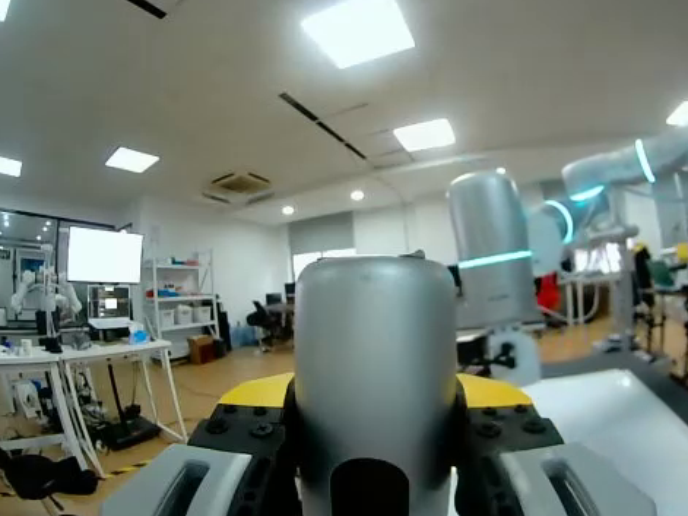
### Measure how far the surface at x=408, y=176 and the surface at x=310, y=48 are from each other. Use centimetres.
About 278 cm.

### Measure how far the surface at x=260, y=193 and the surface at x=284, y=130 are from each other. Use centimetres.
About 199 cm.

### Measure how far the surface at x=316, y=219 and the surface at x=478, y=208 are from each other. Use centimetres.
About 559 cm.

